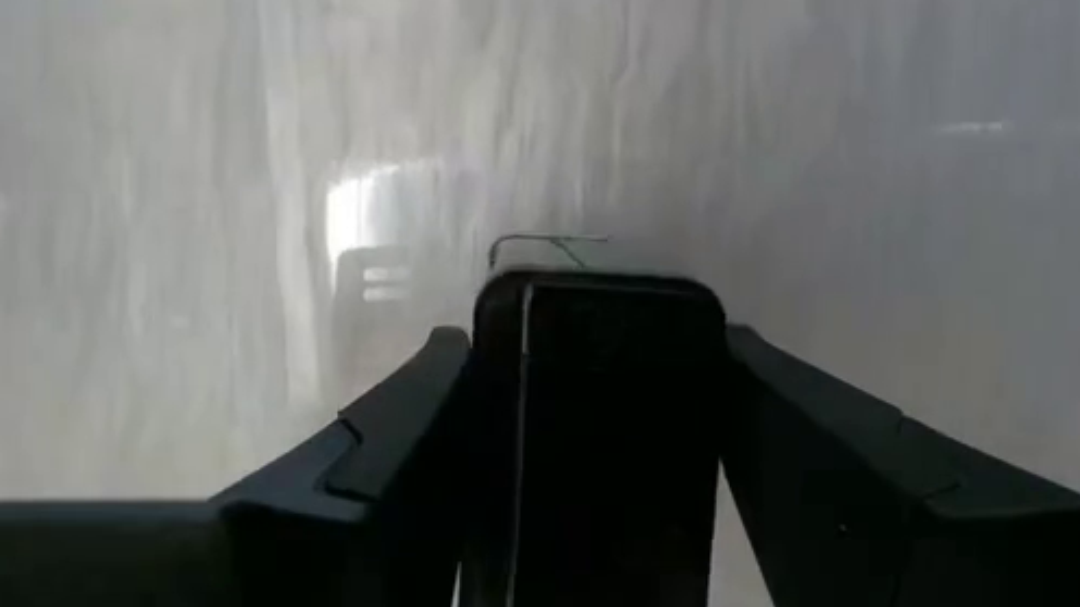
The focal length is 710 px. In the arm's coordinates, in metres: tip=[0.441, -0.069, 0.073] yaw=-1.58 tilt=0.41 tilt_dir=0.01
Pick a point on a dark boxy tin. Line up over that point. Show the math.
Dark boxy tin: pixel (597, 431)
Spot straight below the gripper: (591, 364)
Gap right in the image ≈ -0.001 m
Gap up in the image ≈ -0.007 m
Image right, in the arm's axes = (cos(yaw), sin(yaw)) = (cos(-1.58), sin(-1.58)) = (-0.009, -1.000)
Image up, in the arm's axes = (-sin(yaw), cos(yaw)) = (1.000, -0.009)
Move = gap right * image right + gap up * image up = -0.001 * (-0.009, -1.000) + (-0.007) * (1.000, -0.009) = (-0.007, 0.001) m
New position = tip + move = (0.441, -0.069) + (-0.007, 0.001) = (0.434, -0.068) m
Distance to move = sqrt((-0.007)^2 + 0.001^2) = 0.007 m
Lined up to begin with (within 0.02 m)? 0.007 < 0.02, so yes
